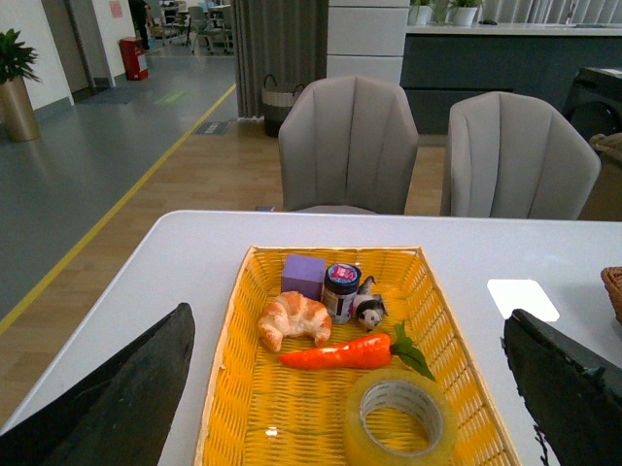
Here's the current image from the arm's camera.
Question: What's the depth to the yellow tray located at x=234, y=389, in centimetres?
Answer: Around 41.7 cm.

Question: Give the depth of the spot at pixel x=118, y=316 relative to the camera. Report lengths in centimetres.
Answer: That's 57.7 cm.

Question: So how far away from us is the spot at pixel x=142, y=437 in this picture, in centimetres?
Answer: It's 7.7 cm away.

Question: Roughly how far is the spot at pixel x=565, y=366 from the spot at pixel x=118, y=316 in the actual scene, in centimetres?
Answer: Around 61.1 cm.

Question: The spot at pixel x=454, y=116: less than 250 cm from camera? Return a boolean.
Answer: true

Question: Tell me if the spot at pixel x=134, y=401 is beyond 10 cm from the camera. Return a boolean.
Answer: false

